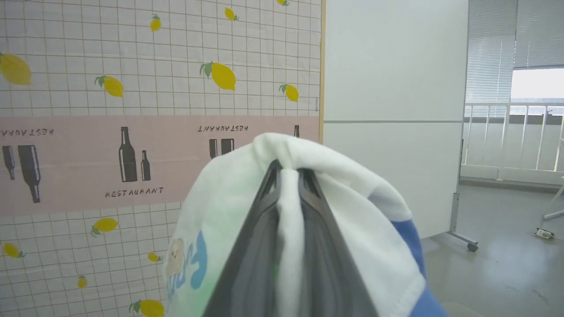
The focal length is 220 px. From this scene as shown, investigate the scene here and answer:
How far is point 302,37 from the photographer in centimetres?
80.9

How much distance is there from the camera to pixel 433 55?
3.933 feet

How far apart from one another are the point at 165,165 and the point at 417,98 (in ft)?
4.58

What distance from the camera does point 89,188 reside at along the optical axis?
0.65 metres

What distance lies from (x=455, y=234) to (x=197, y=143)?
1766 mm

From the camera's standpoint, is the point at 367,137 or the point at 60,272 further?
the point at 367,137

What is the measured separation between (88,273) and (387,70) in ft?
5.13

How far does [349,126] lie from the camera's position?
1142 mm

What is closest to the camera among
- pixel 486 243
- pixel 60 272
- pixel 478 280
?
pixel 60 272

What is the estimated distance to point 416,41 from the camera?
1134 mm

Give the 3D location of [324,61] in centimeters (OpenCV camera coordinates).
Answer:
(17.5, -34.8, 84.4)

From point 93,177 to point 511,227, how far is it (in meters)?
2.68

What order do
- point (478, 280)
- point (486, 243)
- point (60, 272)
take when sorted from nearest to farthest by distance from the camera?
1. point (60, 272)
2. point (478, 280)
3. point (486, 243)

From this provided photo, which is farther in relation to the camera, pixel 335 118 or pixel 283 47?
pixel 335 118

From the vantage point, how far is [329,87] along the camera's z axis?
1.06 meters

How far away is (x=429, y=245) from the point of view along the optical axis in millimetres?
1460

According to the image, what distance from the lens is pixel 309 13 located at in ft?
2.63

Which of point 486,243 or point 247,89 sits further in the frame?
point 486,243

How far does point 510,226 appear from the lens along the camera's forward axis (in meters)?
1.62

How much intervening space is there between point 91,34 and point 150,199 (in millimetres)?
531

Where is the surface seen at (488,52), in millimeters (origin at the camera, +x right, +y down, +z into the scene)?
(2294, -1069, 2240)

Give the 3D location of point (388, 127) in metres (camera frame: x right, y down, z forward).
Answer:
(0.623, -0.127, 1.227)

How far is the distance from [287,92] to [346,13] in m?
0.49
